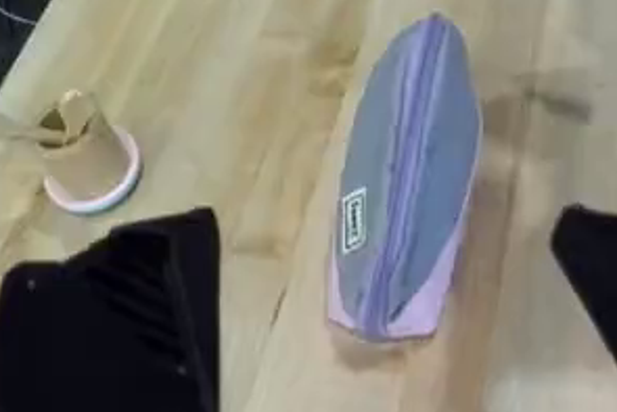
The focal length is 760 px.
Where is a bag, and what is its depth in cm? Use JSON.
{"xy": [413, 153], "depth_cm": 44.6}
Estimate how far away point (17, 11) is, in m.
2.06
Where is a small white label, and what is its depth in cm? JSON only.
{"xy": [352, 201], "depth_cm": 48.3}
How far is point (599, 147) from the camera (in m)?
0.53
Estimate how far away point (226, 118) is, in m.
0.62
